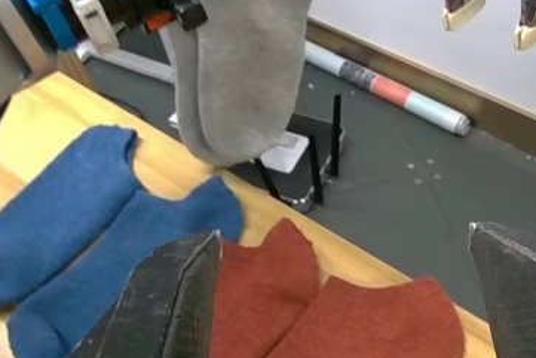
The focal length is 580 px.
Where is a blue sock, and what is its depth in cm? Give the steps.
Pixel: (52, 320)
Edges: (10, 343), (226, 187)
Size in the image = √((226 - 10)² + (343 - 187)²) = 266 px
Real size ≈ 17.7 cm
Distance = focal length · real size / size in the image = 580 · 17.7 / 266 = 38.6 cm
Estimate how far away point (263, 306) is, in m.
0.376
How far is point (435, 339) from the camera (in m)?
0.347
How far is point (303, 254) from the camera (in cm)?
39.2
